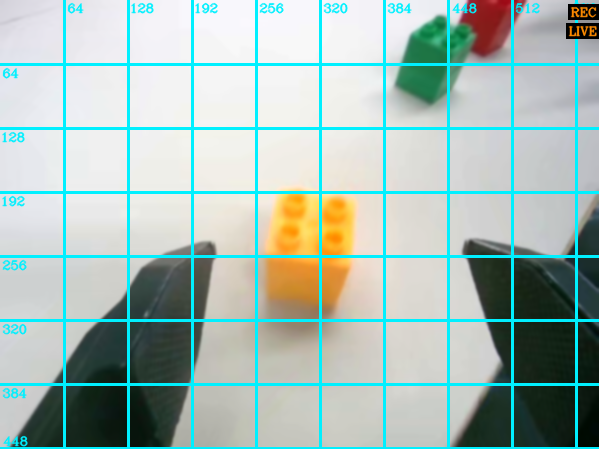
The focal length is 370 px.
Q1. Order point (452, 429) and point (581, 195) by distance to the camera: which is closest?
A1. point (452, 429)

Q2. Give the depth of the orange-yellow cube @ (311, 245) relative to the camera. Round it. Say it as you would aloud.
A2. thirteen centimetres

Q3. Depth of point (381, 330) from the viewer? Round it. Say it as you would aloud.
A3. fourteen centimetres

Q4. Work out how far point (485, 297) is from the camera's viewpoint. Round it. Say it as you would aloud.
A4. nine centimetres

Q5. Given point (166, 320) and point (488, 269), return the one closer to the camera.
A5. point (166, 320)

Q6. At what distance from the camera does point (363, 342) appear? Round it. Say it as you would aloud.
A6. fourteen centimetres

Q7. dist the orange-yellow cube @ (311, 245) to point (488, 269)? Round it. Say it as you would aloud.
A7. six centimetres

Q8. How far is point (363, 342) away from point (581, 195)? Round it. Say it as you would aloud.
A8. fifteen centimetres

